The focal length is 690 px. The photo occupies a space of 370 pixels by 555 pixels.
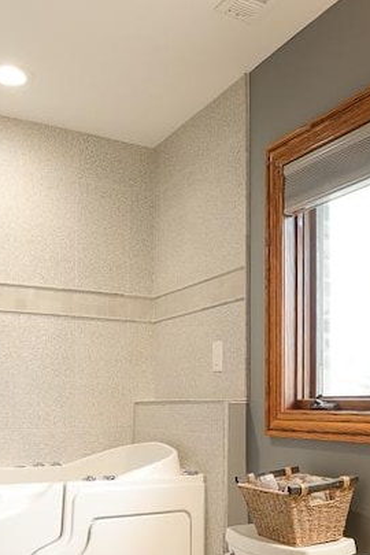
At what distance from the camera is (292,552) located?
174 cm

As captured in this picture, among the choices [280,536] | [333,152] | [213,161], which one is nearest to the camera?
[280,536]

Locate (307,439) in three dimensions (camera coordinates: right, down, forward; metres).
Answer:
(0.40, 0.52, 2.16)

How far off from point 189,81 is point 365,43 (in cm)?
88

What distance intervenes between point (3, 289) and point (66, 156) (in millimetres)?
684

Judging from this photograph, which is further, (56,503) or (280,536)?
(56,503)

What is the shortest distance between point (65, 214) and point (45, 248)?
0.62ft

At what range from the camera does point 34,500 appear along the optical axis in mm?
2244

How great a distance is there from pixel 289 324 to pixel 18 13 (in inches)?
51.8

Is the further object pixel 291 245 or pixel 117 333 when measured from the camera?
pixel 117 333

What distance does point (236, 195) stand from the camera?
9.03 ft

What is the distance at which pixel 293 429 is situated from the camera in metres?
2.21

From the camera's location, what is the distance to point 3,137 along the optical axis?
3.20 metres

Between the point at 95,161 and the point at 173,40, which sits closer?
the point at 173,40

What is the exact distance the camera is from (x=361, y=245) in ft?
7.12

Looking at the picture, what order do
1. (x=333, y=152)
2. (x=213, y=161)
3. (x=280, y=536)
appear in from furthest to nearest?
1. (x=213, y=161)
2. (x=333, y=152)
3. (x=280, y=536)

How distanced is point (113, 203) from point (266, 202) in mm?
1077

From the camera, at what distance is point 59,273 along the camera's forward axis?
3.21 meters

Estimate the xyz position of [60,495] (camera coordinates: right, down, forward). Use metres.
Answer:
(-0.42, 0.74, 2.29)

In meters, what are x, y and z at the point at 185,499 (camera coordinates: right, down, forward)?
(0.00, 0.82, 2.47)

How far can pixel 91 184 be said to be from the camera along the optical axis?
3.36 metres

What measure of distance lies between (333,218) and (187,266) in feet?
3.04

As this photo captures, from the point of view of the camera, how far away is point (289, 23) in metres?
2.42
